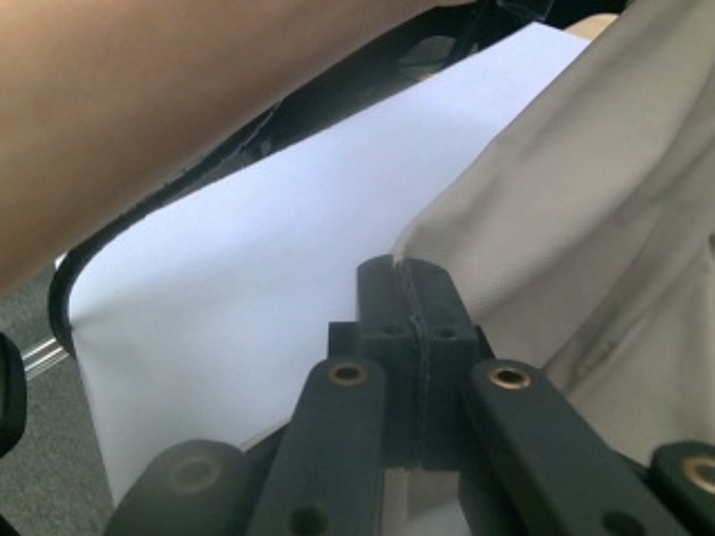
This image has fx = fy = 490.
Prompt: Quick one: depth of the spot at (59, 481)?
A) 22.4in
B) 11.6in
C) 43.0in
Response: C)

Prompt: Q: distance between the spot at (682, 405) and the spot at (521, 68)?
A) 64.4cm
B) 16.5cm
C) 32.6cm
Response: C)

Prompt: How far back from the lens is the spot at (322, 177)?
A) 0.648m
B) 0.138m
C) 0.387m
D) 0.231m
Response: C)

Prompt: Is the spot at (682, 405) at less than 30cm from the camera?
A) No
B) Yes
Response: B)

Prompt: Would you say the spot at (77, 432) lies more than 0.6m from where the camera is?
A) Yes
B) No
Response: A)

